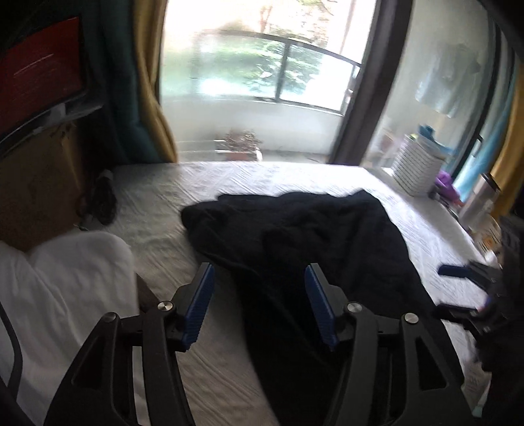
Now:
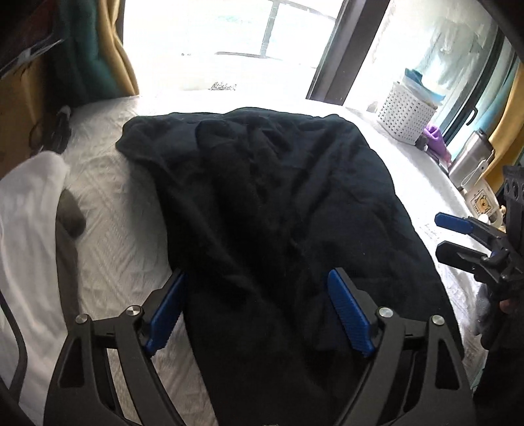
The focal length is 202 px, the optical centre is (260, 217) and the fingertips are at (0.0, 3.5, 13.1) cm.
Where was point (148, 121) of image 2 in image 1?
[211, 213]
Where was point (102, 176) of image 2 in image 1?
[167, 260]
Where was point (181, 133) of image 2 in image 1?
[242, 228]
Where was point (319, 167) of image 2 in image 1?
[354, 252]
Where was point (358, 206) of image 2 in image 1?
[385, 287]
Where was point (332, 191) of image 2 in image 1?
[365, 277]
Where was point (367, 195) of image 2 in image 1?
[391, 274]
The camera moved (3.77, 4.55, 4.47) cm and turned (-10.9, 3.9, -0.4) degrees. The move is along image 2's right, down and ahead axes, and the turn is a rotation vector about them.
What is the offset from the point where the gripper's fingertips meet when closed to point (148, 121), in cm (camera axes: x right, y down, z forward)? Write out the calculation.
In image 1: (211, 213)
Lens distortion: too large to triangulate
Depth: about 13.8 cm
Right of the camera: about -9.5 cm
Down from the camera: about -8.2 cm
Offset = (right, down, depth) - fingertips = (-9.5, -8.2, 13.8) - (0.0, 3.5, 13.1) = (-9.5, -11.7, 0.7) cm
Is that point where the fingertips would close? no
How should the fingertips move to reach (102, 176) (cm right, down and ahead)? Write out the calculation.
In image 1: (167, 260)
Lens distortion: too large to triangulate
Depth: about 13.9 cm
Right of the camera: about -14.4 cm
Down from the camera: about -3.7 cm
Offset = (right, down, depth) - fingertips = (-14.4, -3.7, 13.9) - (0.0, 3.5, 13.1) = (-14.4, -7.2, 0.8) cm
Is that point where the fingertips would close? no
